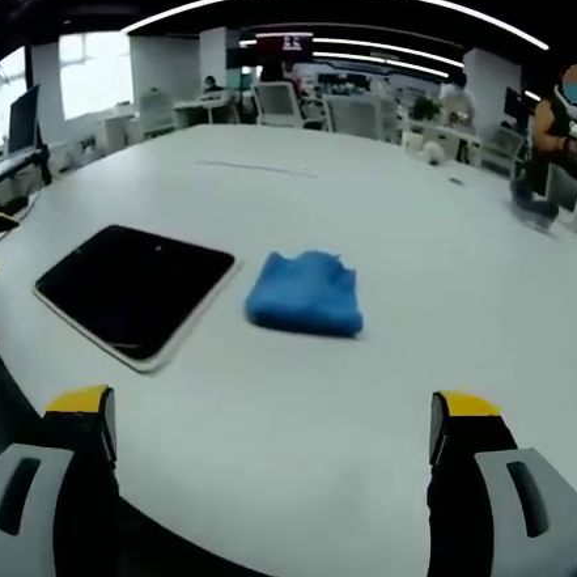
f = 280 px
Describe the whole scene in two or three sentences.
A pale table holds a folded blue cloth and a flat, dark-surfaced item with a light edge, with two black, grey and yellow gripper parts at the bottom of the view. Behind the table is an office-like room with chairs, desks, people and bright strip lights on a dark ceiling.
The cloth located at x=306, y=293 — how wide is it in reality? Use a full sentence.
The cloth located at x=306, y=293 measures 9.4 centimetres across.
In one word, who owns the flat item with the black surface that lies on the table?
Unknown
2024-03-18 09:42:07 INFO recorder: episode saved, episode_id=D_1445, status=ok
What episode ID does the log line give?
The log line gives the episode ID as D_1445.
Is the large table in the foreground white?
Yes, the large table in the foreground is white.
